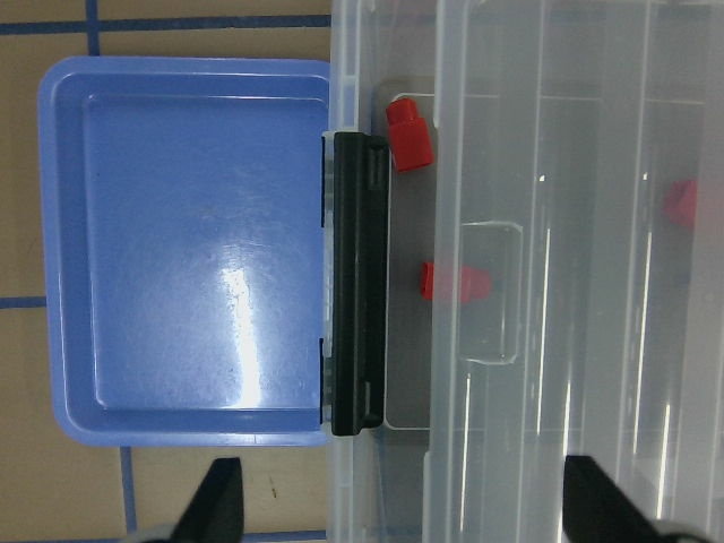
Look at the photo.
How far does pixel 259,484 lie from the point of view of this shot? Answer in a sentence.
The depth is 497 mm.

Depth comparison between pixel 344,320 and pixel 119,82: which is farther? Answer in a sentence.
Pixel 119,82 is further.

I'd like the distance from the camera to pixel 373,342. Tell me briefly.
318 mm, roughly.

Work out how far pixel 422,42 is from the camera's viewpoint. Tell me briefly.
Maybe 460 mm.

Checking: how far is pixel 208,355 from my camera right now? Answer in a sentence.
I'd estimate 482 mm.

depth of pixel 263,263
Answer in a sentence.
I'd estimate 475 mm.

